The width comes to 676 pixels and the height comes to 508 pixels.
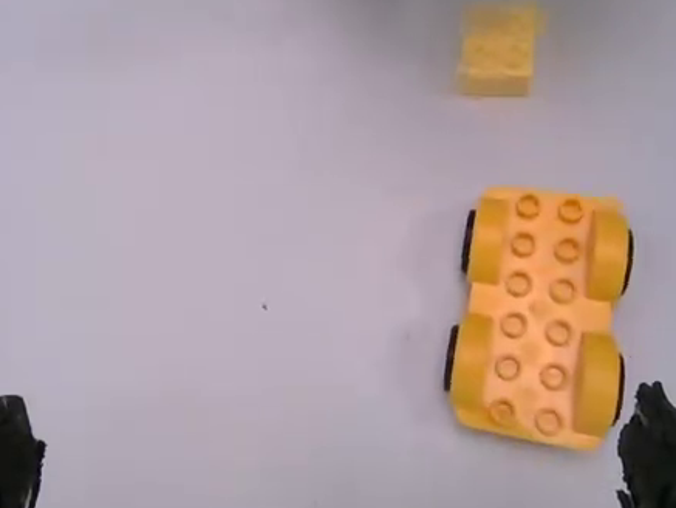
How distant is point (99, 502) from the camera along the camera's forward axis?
26.4 cm

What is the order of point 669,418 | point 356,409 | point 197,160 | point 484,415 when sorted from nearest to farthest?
point 669,418
point 484,415
point 356,409
point 197,160

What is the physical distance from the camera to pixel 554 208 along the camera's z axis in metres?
0.235

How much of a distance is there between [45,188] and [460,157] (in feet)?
0.714

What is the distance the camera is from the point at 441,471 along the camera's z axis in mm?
240

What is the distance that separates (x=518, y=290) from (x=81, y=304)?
0.670 ft

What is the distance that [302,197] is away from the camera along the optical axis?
28.4 cm

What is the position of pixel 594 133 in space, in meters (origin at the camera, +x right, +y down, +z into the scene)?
(0.112, -0.052, 0.263)

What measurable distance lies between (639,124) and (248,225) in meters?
0.180

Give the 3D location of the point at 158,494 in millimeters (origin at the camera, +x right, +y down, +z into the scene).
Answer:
(-76, 102, 260)

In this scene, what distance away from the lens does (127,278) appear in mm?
292

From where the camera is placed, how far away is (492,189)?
9.64 inches

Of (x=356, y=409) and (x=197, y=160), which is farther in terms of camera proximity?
(x=197, y=160)

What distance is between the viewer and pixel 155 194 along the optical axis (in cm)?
30.2

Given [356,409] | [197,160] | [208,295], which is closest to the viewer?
[356,409]

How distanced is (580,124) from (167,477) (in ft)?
0.772

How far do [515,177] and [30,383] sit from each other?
24.6cm

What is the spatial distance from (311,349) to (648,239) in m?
0.146

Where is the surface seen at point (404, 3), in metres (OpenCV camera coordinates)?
(0.034, -0.128, 0.301)

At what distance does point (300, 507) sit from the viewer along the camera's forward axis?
247 millimetres

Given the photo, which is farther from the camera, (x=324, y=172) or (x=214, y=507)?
(x=324, y=172)

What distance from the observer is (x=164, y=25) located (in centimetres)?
33.2

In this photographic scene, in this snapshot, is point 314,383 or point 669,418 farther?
point 314,383
